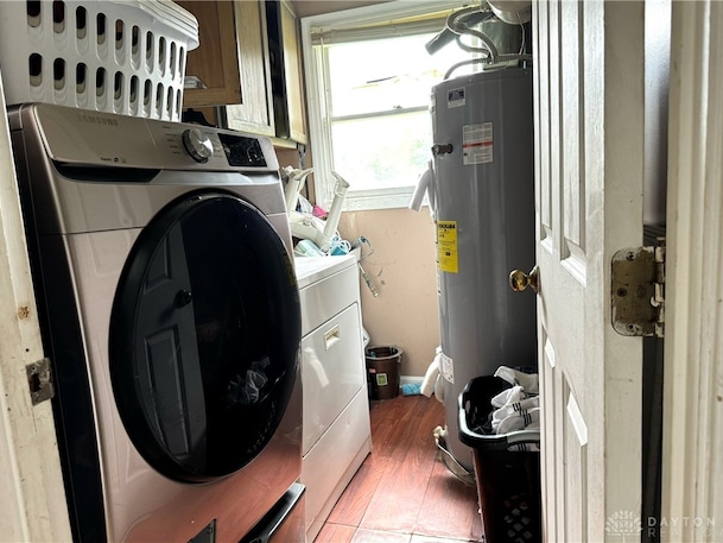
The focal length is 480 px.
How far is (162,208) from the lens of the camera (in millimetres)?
837

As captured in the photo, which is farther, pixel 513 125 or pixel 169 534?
pixel 513 125

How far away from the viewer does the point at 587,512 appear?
598 millimetres

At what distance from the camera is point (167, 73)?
110cm

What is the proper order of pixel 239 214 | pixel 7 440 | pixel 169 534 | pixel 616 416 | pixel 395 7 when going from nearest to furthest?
pixel 616 416, pixel 7 440, pixel 169 534, pixel 239 214, pixel 395 7

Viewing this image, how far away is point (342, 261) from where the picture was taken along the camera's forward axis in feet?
5.94

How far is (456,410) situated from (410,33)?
6.30ft

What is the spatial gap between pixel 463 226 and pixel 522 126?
38 cm

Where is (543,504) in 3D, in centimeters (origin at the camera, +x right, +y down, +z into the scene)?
(43, 55, 112)

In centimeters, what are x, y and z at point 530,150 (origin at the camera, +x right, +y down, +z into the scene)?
(55, -39, 155)

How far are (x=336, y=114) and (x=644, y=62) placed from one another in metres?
2.43

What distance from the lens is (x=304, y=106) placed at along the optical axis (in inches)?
105

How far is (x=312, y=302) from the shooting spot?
1536 mm

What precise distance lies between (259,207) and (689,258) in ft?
2.90

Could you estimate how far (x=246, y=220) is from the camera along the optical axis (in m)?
1.03

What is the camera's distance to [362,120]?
2693 mm

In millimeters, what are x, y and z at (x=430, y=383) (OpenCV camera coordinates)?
(329, 532, 2275)

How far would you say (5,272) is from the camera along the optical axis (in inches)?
22.6

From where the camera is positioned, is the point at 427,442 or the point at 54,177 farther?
the point at 427,442

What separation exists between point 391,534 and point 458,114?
1.42 m

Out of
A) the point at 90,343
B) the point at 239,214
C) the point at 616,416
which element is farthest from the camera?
the point at 239,214

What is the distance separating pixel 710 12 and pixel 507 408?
1122mm

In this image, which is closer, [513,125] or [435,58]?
[513,125]
